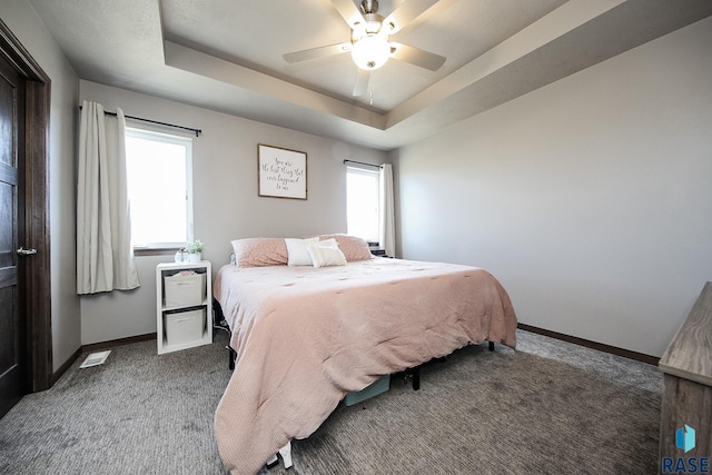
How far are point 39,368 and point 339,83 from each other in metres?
3.32

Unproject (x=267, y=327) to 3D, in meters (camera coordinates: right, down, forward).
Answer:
(-0.40, 0.41, 1.18)

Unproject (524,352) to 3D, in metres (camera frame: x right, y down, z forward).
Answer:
(1.49, 1.01, 2.27)

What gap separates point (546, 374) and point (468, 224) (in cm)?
182

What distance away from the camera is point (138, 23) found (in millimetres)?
1728

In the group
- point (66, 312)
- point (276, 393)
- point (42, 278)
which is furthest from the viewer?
point (66, 312)

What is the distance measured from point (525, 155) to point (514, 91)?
652 mm

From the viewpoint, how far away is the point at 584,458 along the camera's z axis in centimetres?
118

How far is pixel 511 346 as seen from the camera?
7.15ft

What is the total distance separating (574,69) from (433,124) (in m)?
1.40

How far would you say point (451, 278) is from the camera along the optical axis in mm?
1968

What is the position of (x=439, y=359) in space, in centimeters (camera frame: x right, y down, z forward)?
(69, 101, 212)

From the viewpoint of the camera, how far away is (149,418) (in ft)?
4.75

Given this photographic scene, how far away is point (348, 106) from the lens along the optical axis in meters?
3.17

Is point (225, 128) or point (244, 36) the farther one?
point (225, 128)

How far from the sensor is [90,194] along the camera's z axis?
2.21m

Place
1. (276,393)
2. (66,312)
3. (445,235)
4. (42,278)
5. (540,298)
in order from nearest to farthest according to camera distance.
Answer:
1. (276,393)
2. (42,278)
3. (66,312)
4. (540,298)
5. (445,235)

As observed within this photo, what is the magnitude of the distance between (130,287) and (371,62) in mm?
2836

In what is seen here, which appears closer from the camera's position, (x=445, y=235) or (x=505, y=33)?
(x=505, y=33)

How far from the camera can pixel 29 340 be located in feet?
5.40

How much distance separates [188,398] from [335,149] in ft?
10.7

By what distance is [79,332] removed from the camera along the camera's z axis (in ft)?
7.35
